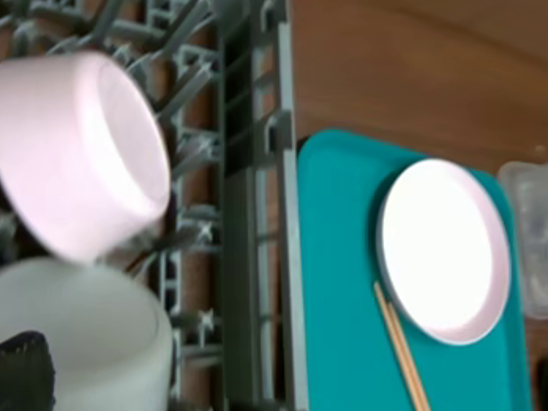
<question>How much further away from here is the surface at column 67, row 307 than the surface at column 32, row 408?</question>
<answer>16.3 cm</answer>
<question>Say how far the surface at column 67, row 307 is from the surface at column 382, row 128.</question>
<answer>37.3 cm</answer>
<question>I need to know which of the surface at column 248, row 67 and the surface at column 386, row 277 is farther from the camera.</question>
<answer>the surface at column 386, row 277</answer>
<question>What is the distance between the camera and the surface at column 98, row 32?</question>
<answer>36.4 cm</answer>
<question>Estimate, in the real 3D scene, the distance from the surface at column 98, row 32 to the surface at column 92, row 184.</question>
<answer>16.2 cm</answer>
